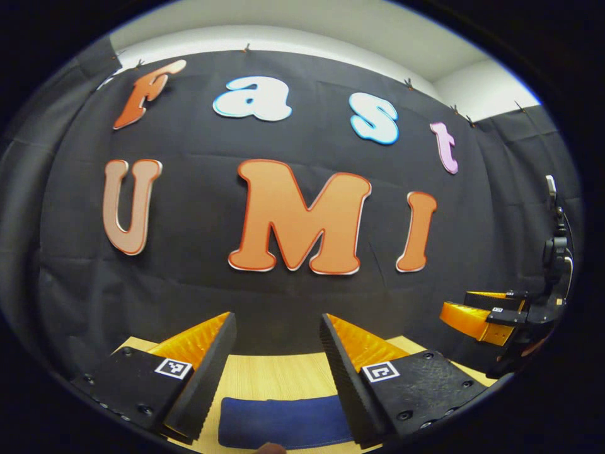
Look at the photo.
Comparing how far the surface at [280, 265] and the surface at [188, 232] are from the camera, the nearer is the surface at [188, 232].
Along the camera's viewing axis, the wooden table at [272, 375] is 47.6 cm out.
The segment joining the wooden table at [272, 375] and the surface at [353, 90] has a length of 118.8 cm.
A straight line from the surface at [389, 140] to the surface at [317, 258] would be 55.7 cm long.
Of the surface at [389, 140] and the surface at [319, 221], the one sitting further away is the surface at [389, 140].
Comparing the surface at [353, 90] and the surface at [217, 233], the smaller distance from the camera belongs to the surface at [217, 233].
